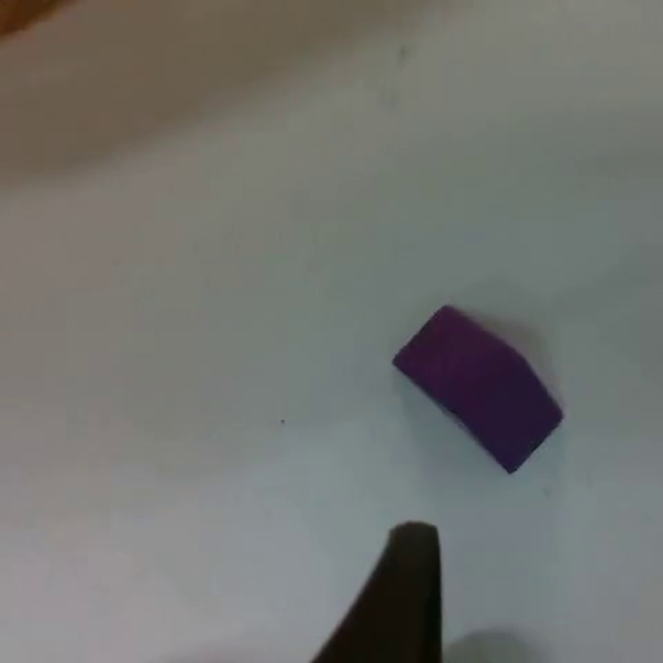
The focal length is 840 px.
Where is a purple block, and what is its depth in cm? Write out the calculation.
Location: (479, 390)
Opposite edges: (423, 327), (543, 441)
Size in pixels = √((543 − 423)² + (441 − 327)²) = 166 px
Physical size ≈ 6.0 cm
Depth = focal length × physical size ÷ size in pixels = 840 × 6.0 ÷ 166 = 30.4 cm
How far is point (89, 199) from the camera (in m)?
0.291
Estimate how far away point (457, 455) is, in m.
0.300
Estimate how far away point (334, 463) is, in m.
0.294
